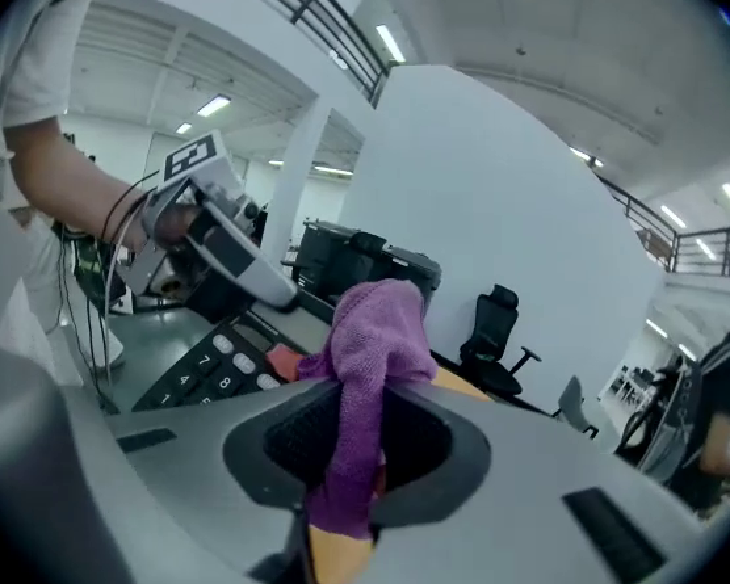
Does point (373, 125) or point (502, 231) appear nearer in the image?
point (502, 231)

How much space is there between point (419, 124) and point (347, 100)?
0.900m

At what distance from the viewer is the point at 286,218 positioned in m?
1.961

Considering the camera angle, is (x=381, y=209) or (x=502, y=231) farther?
(x=381, y=209)

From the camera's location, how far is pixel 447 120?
1.704 metres

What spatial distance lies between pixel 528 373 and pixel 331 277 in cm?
236.7

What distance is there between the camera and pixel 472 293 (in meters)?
1.934

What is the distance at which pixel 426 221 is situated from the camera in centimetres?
203.4

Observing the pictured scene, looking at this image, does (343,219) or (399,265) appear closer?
(399,265)

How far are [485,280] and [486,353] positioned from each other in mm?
732

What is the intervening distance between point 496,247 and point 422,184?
3.458 feet

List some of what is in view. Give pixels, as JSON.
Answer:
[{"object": "cloth", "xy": [368, 374]}, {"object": "calculator keys", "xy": [209, 365]}]

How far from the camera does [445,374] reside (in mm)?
751

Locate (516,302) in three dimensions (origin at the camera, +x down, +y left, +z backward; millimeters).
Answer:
(120, -1488, -1675)

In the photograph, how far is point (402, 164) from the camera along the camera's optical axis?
2.048m

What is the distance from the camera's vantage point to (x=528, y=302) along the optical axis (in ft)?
5.513

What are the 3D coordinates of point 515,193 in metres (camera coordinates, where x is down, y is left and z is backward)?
(-0.965, -1.513, -1.564)

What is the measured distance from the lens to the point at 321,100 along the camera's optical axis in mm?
1495
